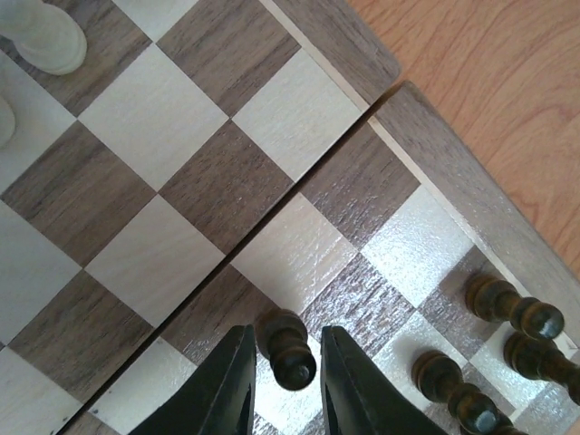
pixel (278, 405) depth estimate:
11.6 cm
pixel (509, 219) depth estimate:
12.4 cm
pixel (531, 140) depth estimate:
15.1 cm
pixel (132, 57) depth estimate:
9.9 cm
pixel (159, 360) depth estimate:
10.8 cm
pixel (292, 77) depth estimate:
10.7 cm
